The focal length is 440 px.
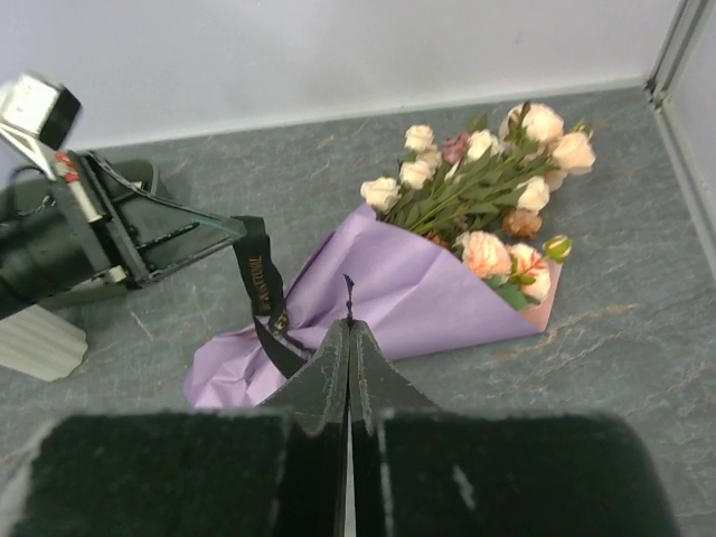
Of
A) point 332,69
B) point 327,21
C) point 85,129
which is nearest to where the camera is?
point 327,21

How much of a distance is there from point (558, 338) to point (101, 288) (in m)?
0.616

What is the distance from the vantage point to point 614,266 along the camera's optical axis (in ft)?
1.691

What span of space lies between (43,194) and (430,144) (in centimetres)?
69.3

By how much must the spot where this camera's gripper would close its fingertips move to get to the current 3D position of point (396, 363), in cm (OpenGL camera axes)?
(5.0, -8.9, -36.5)

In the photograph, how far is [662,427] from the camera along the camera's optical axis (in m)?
0.422

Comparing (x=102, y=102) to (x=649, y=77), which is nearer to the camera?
(x=649, y=77)

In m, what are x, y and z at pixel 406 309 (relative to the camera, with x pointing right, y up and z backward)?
(0.051, -0.040, -0.438)

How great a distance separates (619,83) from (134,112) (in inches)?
33.18

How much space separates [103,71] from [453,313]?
0.733m

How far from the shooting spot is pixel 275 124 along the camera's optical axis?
0.794 m

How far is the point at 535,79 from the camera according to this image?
27.41 inches

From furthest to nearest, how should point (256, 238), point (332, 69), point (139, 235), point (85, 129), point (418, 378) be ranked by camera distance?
point (85, 129) > point (332, 69) > point (418, 378) > point (256, 238) > point (139, 235)

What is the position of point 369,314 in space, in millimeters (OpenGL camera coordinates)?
(14, -46, -447)

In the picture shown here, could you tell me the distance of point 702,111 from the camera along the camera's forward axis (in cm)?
57.7

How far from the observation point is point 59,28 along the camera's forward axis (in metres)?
0.692

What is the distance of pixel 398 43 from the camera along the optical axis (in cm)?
66.6

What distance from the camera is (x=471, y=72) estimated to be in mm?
696

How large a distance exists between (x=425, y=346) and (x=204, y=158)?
55.9cm

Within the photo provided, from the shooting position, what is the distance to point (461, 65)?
68.8cm

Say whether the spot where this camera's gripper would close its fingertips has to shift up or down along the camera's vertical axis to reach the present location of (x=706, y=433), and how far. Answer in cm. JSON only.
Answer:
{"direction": "down", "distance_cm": 13.5}

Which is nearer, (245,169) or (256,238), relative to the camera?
(256,238)

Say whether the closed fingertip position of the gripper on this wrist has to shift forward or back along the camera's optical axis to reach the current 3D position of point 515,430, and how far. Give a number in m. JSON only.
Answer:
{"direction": "back", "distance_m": 0.116}

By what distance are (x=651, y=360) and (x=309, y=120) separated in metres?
0.627

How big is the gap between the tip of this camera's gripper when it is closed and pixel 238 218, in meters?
0.230

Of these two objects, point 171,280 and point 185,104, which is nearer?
point 171,280

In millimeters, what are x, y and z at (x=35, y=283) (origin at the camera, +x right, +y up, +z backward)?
(-219, -9, -295)
